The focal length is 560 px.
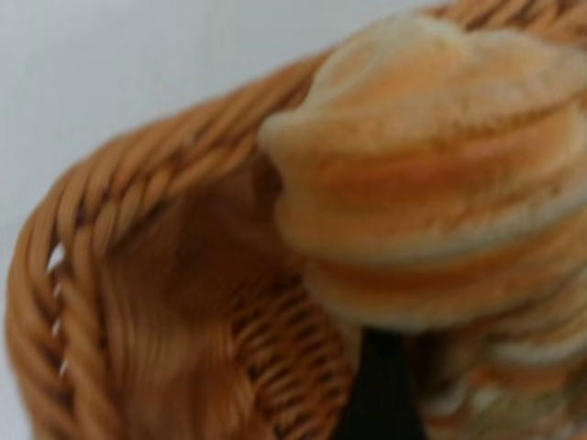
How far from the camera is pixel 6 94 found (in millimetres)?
159

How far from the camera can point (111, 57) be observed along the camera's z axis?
6.61 inches

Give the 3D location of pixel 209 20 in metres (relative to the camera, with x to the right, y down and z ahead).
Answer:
(-0.028, -0.064, 0.177)

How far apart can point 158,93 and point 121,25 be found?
0.078 ft

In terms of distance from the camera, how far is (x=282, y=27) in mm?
182

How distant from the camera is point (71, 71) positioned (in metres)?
0.17

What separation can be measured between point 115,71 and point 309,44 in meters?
0.06

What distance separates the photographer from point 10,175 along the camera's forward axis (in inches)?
6.12

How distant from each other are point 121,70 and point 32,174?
40 millimetres

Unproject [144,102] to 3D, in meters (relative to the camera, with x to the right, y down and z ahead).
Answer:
(-0.046, -0.037, 0.167)

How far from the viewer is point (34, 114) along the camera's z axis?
0.16m

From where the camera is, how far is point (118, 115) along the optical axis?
0.542 feet

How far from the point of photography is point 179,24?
0.17m

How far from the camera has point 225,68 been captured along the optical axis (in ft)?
0.57

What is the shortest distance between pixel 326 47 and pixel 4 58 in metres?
0.10

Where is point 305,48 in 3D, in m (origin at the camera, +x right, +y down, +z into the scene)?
(0.002, -0.058, 0.183)

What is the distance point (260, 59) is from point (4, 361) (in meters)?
0.11
